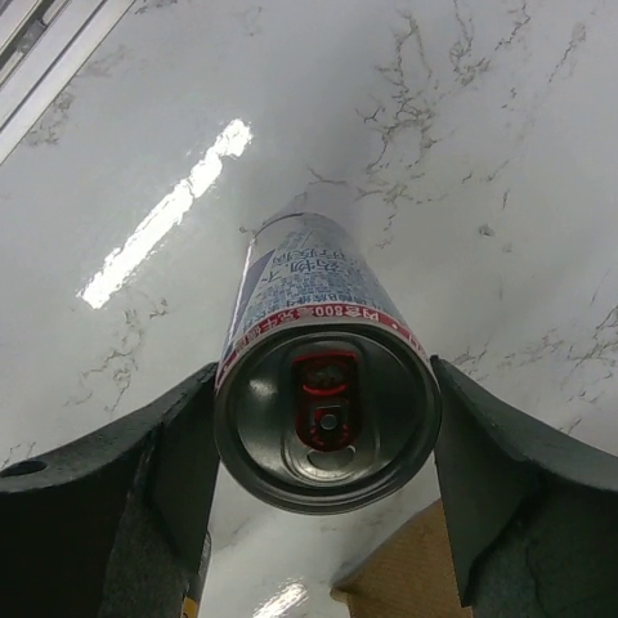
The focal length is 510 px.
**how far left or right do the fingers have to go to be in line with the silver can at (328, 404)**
right 0.1 cm

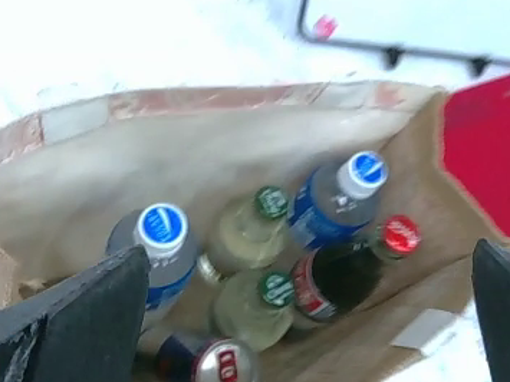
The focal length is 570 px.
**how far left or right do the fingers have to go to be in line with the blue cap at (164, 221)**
left 9.1 cm

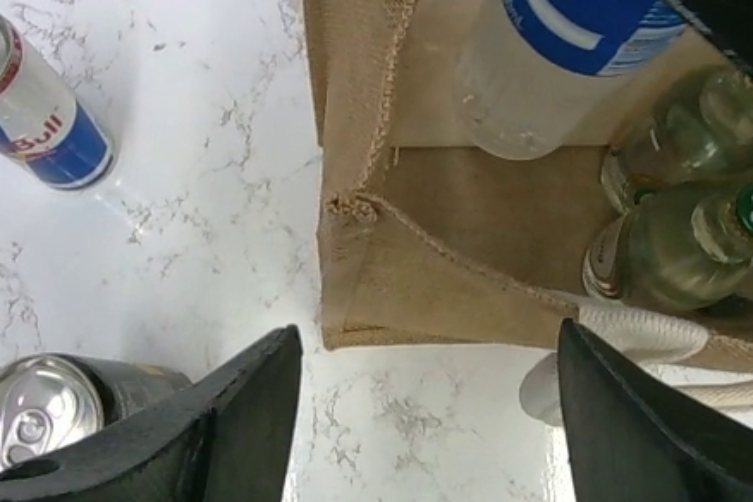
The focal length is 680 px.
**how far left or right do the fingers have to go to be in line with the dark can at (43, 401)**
left 15.0 cm

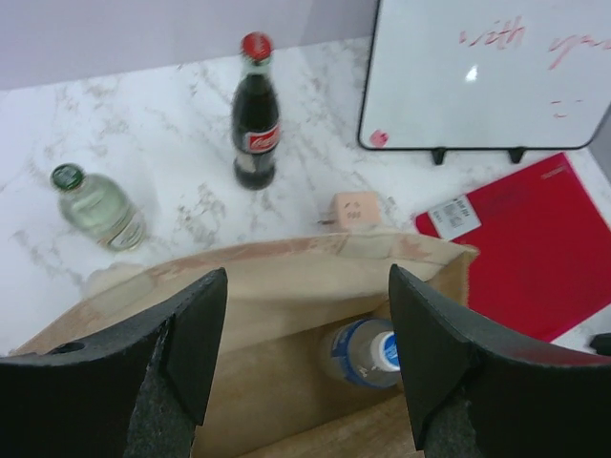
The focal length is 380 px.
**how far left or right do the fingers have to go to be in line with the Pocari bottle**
right 4.4 cm

